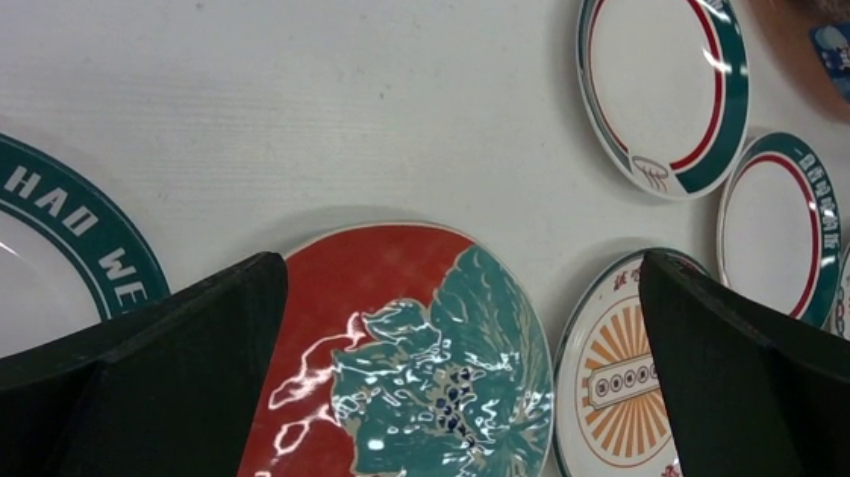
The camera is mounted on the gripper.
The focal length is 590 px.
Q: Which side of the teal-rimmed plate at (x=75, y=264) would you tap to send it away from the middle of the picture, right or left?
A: right
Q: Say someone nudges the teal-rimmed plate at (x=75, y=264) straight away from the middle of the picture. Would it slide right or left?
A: left
